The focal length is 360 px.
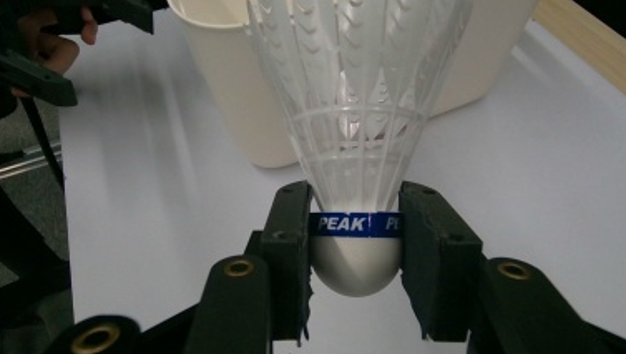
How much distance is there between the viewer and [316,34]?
0.070m

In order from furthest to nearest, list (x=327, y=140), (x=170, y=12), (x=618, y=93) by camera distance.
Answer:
(x=170, y=12), (x=618, y=93), (x=327, y=140)

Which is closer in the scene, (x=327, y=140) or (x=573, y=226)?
(x=327, y=140)

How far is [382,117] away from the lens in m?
0.076

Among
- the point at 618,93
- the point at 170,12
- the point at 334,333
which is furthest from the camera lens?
the point at 170,12

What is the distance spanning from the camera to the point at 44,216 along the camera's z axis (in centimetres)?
99.9

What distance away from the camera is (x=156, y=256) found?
27.7 cm

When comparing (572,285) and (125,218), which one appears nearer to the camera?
(572,285)

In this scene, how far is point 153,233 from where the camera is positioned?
0.287 m

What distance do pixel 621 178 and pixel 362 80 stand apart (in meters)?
0.323

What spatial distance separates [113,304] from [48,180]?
1.018 m

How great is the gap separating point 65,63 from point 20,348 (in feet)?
0.928

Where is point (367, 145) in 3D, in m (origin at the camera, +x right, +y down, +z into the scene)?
(0.012, -0.007, 0.078)

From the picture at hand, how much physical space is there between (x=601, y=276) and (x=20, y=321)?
1.815 ft

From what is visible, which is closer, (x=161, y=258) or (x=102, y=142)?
(x=161, y=258)

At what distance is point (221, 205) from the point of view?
295 millimetres

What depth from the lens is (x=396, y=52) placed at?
0.071 meters

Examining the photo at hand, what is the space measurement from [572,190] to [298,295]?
299mm

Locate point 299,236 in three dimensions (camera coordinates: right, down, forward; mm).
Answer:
(-3, 12, 74)

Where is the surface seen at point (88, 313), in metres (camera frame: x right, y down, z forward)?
(-0.160, 0.097, 0.257)

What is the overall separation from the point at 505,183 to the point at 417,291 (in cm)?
25.0

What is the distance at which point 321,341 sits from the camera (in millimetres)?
237

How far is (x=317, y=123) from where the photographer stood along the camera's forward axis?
77mm
